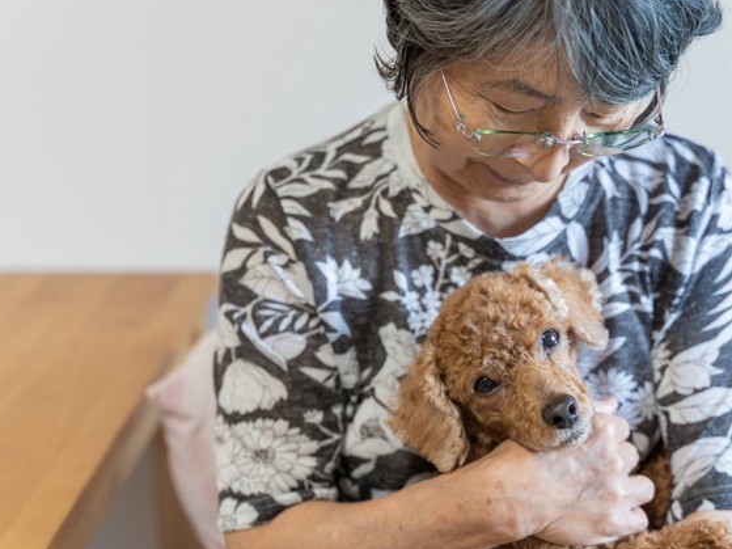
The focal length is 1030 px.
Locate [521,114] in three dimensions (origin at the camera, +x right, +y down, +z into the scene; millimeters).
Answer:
(143, -146, 940)

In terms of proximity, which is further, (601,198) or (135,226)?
(135,226)

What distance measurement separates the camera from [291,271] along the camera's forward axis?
44.9 inches

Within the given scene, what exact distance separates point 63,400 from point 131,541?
561mm

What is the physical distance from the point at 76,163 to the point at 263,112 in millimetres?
337

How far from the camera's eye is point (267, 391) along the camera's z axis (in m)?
1.13

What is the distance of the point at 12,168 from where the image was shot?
5.78 feet

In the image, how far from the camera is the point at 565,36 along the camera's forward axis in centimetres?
85

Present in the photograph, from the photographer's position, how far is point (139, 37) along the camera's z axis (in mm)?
1652

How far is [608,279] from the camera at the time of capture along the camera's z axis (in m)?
1.13

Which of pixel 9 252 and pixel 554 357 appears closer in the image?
pixel 554 357

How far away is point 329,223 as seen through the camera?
114cm

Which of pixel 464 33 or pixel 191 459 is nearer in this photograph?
pixel 464 33

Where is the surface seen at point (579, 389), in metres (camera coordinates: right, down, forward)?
(0.20, 0.11, 0.97)

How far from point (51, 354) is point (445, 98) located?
2.97 feet

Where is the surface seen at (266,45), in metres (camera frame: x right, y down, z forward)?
(-0.16, -0.36, 1.63)

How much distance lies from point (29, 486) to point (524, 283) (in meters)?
0.68

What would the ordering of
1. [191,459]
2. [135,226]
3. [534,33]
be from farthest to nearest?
[135,226], [191,459], [534,33]

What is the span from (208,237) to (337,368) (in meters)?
0.69

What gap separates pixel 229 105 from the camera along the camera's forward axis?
1.68 metres

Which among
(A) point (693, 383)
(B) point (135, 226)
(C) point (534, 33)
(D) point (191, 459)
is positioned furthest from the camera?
(B) point (135, 226)

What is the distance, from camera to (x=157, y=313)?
1709 mm

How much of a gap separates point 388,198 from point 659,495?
445 mm
